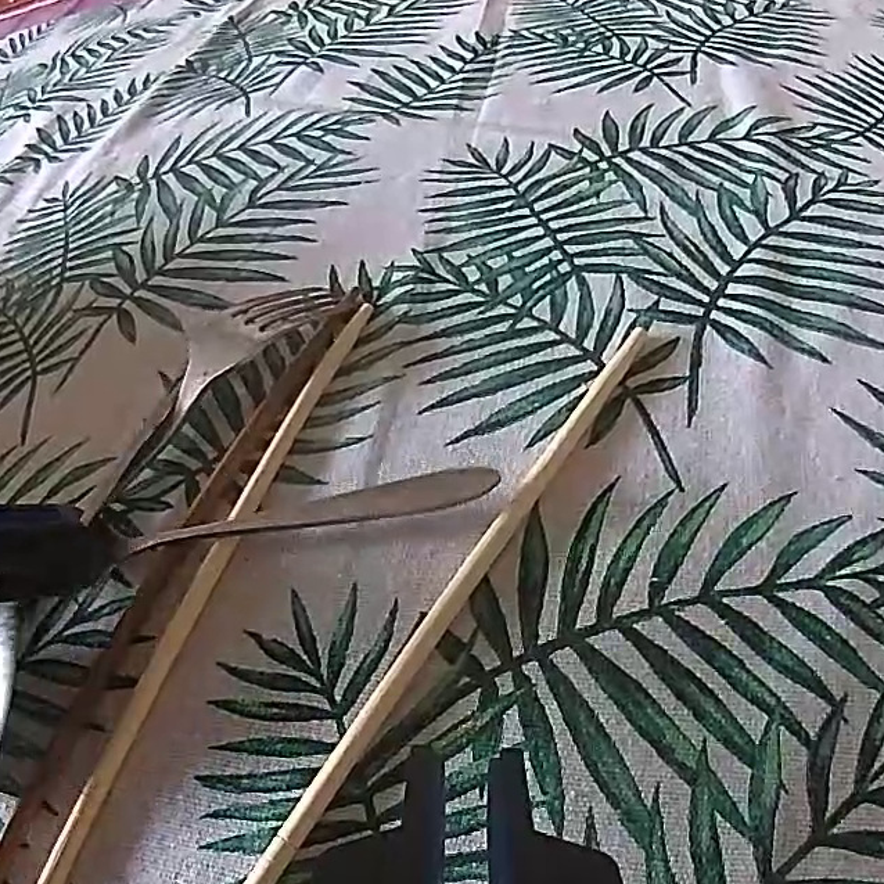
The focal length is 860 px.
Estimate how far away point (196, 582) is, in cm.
20.9
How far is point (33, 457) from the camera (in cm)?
25.0
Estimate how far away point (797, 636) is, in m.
0.180
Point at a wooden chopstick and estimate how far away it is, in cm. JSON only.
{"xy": [387, 697], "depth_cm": 18.3}
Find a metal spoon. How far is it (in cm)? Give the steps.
Location: (434, 491)
Edge pixels: (123, 553), (501, 478)
Size in the image = √((501 − 123)² + (553 − 478)²) = 385 px
Actual size ≈ 10.4 cm
Distance = focal length × actual size / size in the image = 860 × 10.4 / 385 = 23.2 cm
